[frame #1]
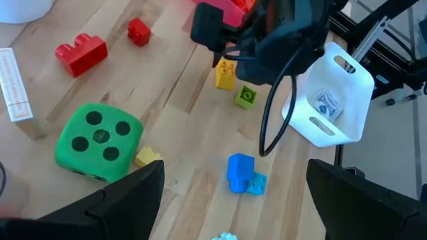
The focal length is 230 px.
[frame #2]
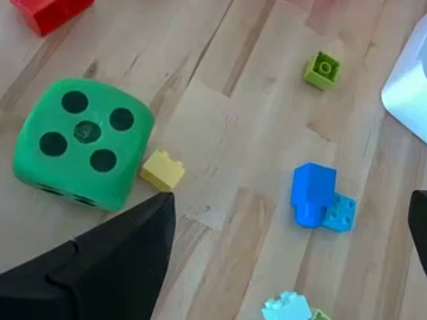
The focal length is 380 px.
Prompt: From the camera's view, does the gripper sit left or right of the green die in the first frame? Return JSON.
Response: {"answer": "right"}

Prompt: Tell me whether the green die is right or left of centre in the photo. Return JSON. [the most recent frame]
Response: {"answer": "left"}

